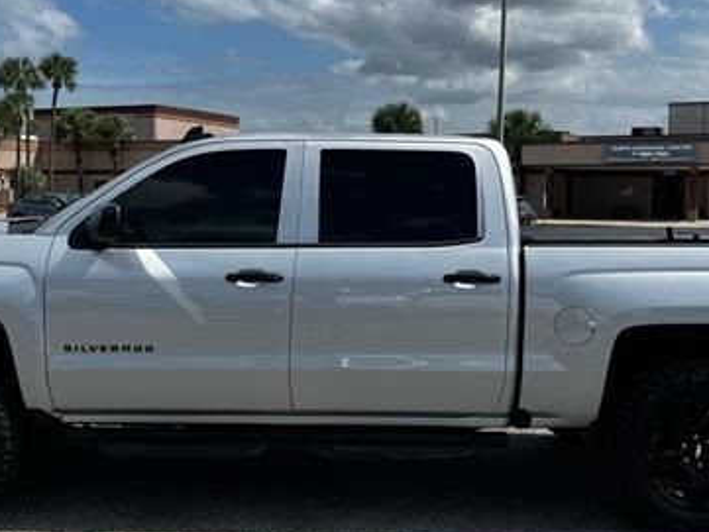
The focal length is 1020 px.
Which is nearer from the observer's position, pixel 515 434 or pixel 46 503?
pixel 46 503

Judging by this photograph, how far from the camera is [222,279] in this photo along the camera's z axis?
185 inches

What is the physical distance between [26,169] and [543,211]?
38447 millimetres

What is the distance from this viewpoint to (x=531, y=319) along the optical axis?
473cm

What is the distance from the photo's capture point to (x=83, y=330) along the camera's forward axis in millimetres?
4701

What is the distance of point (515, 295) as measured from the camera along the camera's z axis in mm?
4723

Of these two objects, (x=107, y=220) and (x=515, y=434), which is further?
(x=515, y=434)

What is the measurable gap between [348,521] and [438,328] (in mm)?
1102

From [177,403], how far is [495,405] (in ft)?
4.90

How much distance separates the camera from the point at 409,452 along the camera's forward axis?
4775 mm

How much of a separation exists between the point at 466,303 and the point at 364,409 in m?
0.70

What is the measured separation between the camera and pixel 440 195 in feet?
16.1

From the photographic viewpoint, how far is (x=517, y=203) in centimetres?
504

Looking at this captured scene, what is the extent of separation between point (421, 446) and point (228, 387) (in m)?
0.94

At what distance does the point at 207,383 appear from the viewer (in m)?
4.76

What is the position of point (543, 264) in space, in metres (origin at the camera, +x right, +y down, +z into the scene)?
(0.88, -0.01, 4.77)

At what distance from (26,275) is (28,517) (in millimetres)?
1232

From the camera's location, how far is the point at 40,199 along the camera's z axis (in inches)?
1349

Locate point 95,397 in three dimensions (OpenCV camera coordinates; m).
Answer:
(-1.22, 0.62, 4.79)

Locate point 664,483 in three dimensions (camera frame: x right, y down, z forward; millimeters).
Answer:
(1471, 1034, 4897)

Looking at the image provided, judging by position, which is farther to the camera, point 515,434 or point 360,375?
point 515,434
